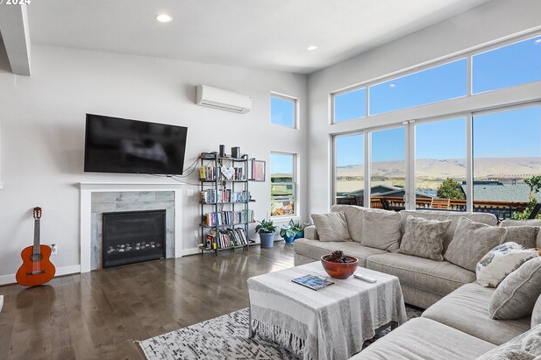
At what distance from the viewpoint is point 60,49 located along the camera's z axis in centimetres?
406

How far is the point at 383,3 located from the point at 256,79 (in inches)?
112

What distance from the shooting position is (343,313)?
1.96 m

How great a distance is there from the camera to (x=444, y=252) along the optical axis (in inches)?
122

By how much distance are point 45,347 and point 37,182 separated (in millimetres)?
2422

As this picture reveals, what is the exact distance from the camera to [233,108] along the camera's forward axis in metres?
5.50

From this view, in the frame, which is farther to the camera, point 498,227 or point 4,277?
point 4,277

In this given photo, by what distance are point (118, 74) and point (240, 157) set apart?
91.8 inches

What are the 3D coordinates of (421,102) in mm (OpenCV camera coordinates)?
(2433, -1259, 4833)

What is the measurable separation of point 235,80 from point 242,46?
1.07 metres

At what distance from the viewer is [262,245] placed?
5.72 m

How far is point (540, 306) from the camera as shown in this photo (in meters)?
1.47

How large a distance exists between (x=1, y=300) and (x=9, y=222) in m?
2.87

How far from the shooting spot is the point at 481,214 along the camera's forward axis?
3.13m

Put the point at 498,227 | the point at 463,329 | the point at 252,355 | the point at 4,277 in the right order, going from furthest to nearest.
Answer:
1. the point at 4,277
2. the point at 498,227
3. the point at 252,355
4. the point at 463,329

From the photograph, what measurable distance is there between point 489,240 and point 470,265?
0.92 feet

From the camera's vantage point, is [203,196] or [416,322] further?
[203,196]

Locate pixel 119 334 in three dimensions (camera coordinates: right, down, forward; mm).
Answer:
(-1238, 1267, 2470)

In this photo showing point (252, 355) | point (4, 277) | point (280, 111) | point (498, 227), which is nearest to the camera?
point (252, 355)

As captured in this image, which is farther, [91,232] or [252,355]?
[91,232]

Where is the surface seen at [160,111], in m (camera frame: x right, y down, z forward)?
(-1.77, -1.11, 4.87)

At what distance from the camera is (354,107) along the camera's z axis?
589 centimetres

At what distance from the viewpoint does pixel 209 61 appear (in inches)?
206
